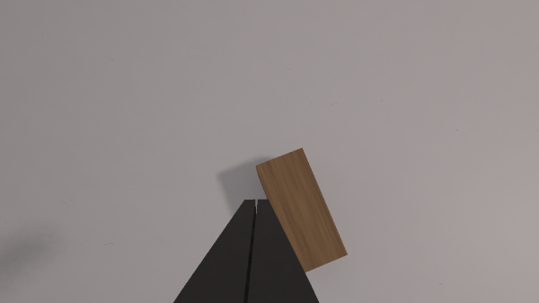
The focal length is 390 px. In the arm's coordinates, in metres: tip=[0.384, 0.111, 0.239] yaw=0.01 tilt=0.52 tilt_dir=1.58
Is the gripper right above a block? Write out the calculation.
Block: pixel (301, 209)
Going straight down, the gripper lands at: (266, 231)
Error right in the image ≈ 0.026 m
Error up in the image ≈ 0.013 m
Image right, in the arm's axes = (cos(yaw), sin(yaw)) = (cos(0.01), sin(0.01)) = (1.000, 0.010)
Image up, in the arm's axes = (-sin(yaw), cos(yaw)) = (-0.010, 1.000)
Move = error right · image right + error up · image up = 0.026 · (1.000, 0.010) + 0.013 · (-0.010, 1.000) = (0.026, 0.013) m
Goal = tip + move = (0.384, 0.111) + (0.026, 0.013) = (0.410, 0.124) m
Distance to move = √(0.026² + 0.013²) = 0.029 m
Lined up (within 0.02 m)? 0.029 ≥ 0.02, so no
